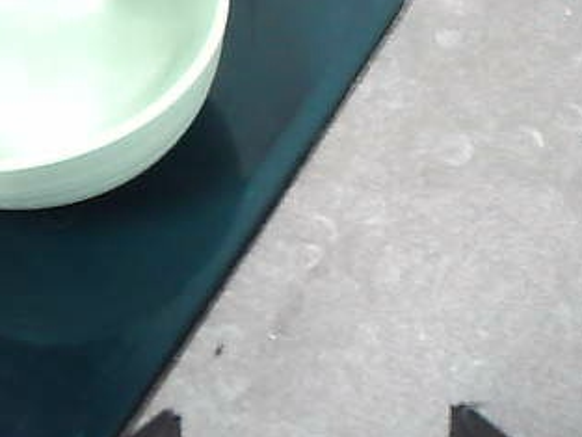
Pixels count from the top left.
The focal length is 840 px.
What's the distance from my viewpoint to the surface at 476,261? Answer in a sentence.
The surface at 476,261 lies at roughly 11.4 inches from the camera.

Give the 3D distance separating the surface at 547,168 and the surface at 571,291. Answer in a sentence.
The estimated distance from the surface at 571,291 to the surface at 547,168 is 2.0 inches.

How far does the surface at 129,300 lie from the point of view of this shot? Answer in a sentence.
The camera's distance to the surface at 129,300 comes out to 10.9 inches.

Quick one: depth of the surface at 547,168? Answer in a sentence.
The camera's distance to the surface at 547,168 comes out to 12.2 inches.

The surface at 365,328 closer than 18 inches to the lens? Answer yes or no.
yes

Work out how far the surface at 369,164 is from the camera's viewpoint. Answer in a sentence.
From the viewpoint of this photo, the surface at 369,164 is 12.2 inches away.

